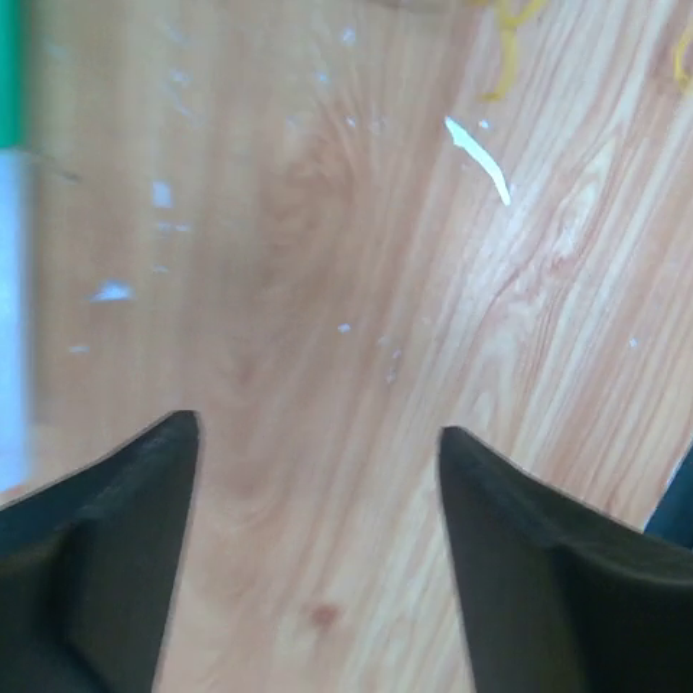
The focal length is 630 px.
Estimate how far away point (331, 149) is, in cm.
20.3
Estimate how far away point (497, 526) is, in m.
0.098
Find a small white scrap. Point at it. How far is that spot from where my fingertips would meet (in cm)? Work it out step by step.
Where the fingertips would meet: pixel (317, 430), depth ≈ 14.9 cm
Small white scrap: pixel (477, 156), depth ≈ 20.0 cm
Ahead = object depth − fingertip depth = 20.0 − 14.9 = 5.1 cm
Right of the fingertips ≈ 5.1 cm
Down from the fingertips ≈ -8.2 cm
Distance = √(ahead² + right² + down²) = √(5.1² + 5.1² + (-8.2)²) = 10.9 cm
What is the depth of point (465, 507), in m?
0.120
